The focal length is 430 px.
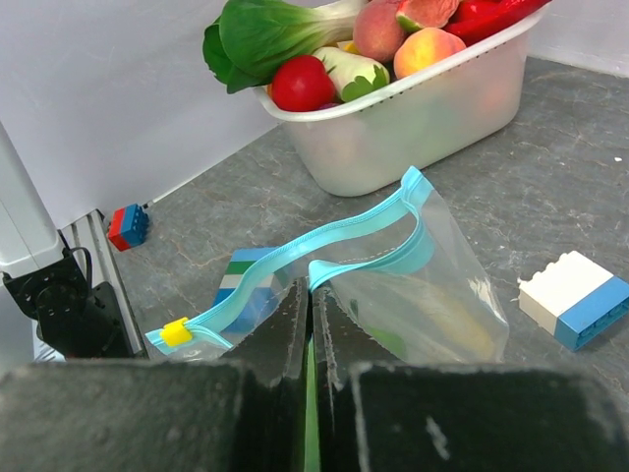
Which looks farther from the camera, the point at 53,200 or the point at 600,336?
the point at 53,200

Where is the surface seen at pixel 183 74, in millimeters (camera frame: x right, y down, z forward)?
(-218, -268, 703)

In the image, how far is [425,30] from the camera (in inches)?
18.15

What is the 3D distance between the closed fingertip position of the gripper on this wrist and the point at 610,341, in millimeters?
322

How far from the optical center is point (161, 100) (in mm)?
708

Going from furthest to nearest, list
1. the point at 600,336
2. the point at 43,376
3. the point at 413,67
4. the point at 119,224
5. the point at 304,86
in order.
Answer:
the point at 119,224, the point at 304,86, the point at 413,67, the point at 600,336, the point at 43,376

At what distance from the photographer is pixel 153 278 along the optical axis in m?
0.573

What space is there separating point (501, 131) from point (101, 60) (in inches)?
23.11

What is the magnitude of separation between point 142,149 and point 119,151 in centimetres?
3.8

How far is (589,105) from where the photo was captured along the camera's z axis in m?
0.548

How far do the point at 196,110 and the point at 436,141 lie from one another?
0.436 m

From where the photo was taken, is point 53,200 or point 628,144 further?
point 53,200

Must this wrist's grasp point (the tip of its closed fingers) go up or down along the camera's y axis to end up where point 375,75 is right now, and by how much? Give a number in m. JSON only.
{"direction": "up", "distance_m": 0.188}

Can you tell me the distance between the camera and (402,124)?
0.476 metres

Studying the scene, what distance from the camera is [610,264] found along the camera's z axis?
0.392 metres

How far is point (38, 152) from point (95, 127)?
9.5cm

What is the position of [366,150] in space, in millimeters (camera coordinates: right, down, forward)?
(59, -98, 490)

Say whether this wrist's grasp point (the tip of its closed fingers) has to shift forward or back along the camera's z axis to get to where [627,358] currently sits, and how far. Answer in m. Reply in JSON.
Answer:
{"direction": "forward", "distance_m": 0.184}

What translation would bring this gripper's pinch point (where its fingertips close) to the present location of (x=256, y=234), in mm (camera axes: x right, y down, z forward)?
(-77, -19, 421)

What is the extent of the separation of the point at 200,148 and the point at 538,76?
0.568m

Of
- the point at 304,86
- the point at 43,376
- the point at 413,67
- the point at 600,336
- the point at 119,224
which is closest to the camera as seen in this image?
the point at 43,376

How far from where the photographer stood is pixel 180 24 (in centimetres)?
66.3

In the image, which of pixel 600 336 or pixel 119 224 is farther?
pixel 119 224

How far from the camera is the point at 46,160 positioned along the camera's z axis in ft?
2.194

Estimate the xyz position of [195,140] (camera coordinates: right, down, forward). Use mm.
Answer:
(-217, -174, 772)

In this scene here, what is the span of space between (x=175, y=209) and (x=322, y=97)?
0.311 metres

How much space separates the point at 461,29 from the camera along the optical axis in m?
0.487
